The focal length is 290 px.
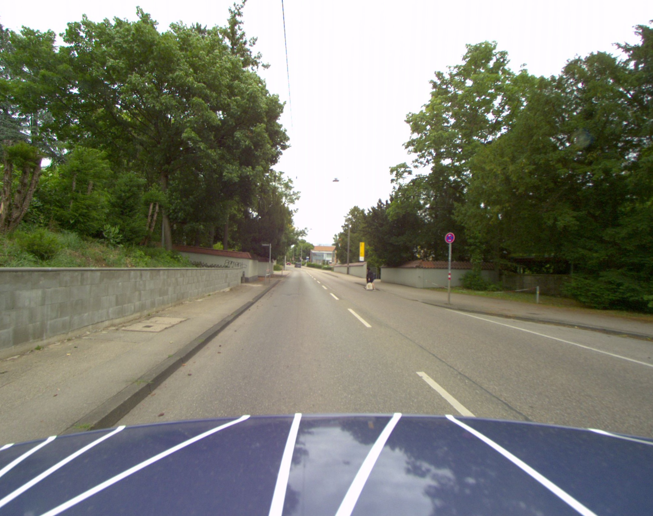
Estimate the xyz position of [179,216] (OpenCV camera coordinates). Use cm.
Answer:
(-795, -223, 1513)

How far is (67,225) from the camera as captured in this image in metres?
7.80

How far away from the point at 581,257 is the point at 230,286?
15861 mm

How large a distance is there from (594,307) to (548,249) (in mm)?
2930

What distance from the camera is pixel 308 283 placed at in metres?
24.6

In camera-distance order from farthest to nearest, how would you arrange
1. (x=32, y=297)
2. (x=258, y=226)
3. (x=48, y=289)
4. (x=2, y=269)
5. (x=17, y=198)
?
(x=258, y=226) → (x=17, y=198) → (x=2, y=269) → (x=48, y=289) → (x=32, y=297)

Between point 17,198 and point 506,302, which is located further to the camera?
point 506,302

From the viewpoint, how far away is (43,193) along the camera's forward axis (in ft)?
25.9

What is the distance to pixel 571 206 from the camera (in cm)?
1253

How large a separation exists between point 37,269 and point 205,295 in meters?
6.75

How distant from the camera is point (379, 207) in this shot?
26.6 meters

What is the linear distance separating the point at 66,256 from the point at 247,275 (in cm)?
1500

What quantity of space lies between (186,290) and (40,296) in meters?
5.85

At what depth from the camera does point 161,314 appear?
788 centimetres

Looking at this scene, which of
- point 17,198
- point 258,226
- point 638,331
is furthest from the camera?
point 258,226

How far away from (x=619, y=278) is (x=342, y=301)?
32.7ft

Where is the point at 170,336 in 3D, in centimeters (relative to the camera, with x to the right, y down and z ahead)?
(-331, 165, 586)

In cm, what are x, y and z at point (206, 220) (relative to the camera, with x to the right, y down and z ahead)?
(-736, -223, 1722)

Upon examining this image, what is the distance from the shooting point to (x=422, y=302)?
14.3 meters

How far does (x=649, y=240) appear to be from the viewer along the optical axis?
10.9 m

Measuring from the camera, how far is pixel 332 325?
7830 millimetres

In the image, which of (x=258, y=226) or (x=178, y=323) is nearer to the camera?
(x=178, y=323)

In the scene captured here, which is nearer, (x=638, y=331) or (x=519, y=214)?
(x=638, y=331)
